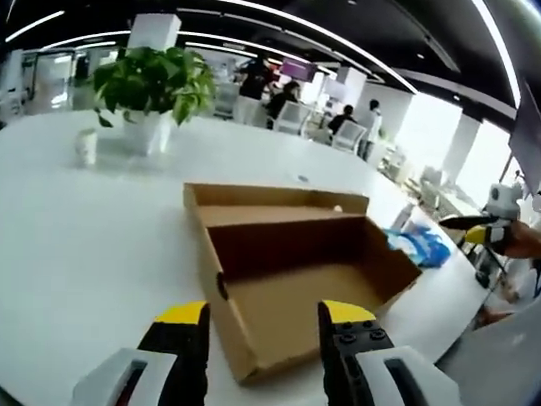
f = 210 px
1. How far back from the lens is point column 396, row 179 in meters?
Approximately 3.98 metres
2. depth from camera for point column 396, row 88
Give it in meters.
Approximately 4.71 metres
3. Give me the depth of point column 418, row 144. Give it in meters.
Approximately 4.06 metres
